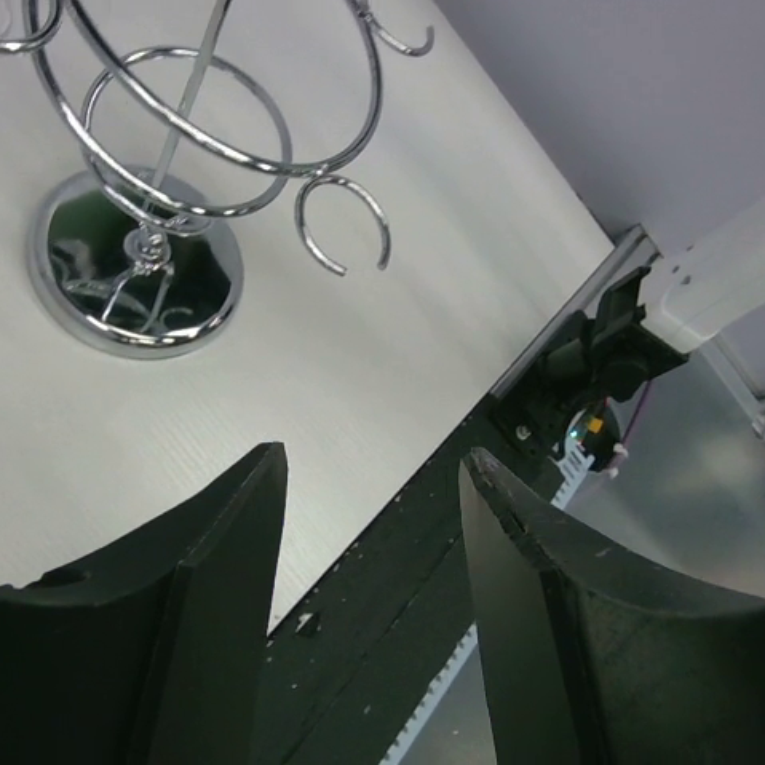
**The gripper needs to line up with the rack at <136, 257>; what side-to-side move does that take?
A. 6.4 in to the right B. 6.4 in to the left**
B

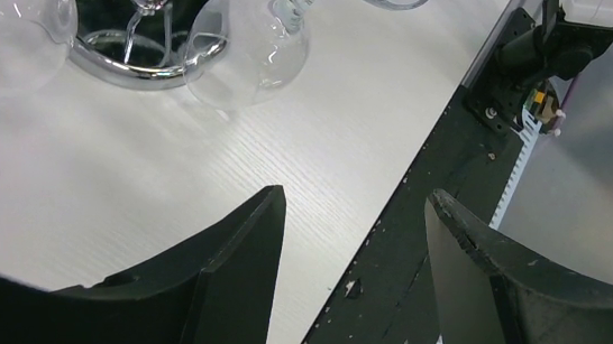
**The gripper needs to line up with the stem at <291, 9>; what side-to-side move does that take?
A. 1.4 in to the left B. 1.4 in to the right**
A

